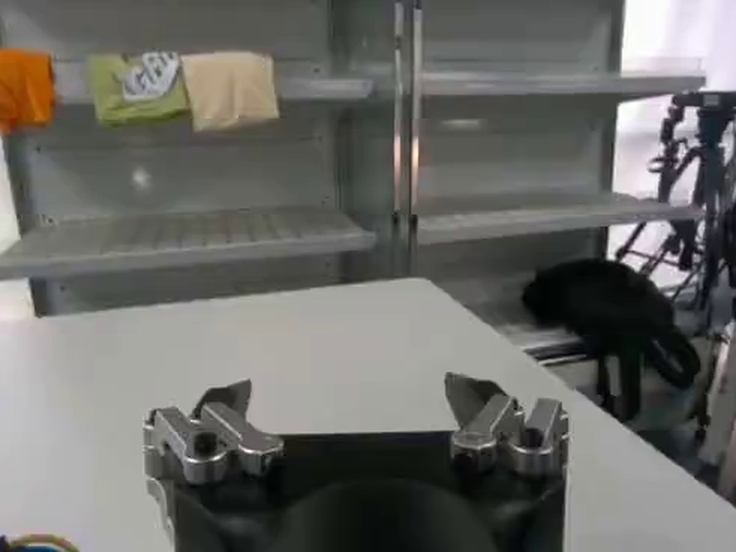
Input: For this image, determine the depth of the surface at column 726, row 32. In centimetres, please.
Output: 214.0 cm
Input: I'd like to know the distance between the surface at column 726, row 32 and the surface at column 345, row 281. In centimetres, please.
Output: 193.3 cm
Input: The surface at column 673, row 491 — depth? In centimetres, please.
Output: 31.4 cm
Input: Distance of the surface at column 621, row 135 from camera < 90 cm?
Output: no
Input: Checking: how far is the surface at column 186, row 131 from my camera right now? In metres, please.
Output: 1.409 m
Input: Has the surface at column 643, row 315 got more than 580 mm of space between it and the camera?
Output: yes
